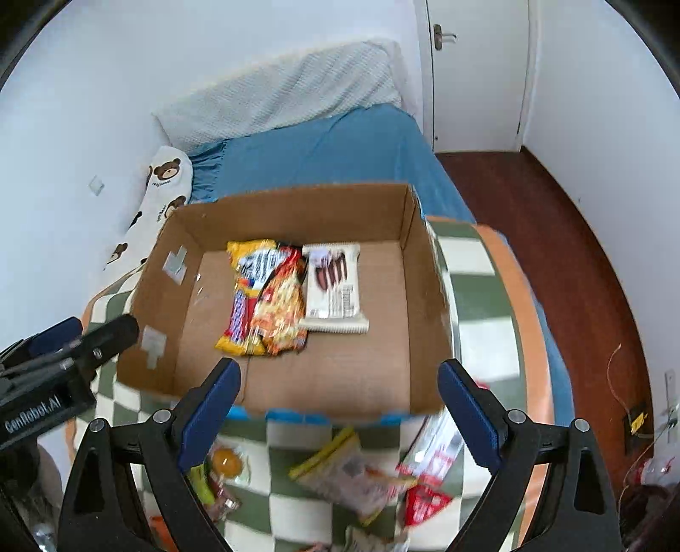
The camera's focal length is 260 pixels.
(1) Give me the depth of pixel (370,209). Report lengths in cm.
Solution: About 32 centimeters
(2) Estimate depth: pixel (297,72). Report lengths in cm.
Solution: About 109 centimeters
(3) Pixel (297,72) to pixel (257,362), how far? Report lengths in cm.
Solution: About 153 centimeters
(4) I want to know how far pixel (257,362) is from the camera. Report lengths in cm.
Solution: About 31 centimeters
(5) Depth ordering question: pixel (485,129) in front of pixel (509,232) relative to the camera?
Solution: No
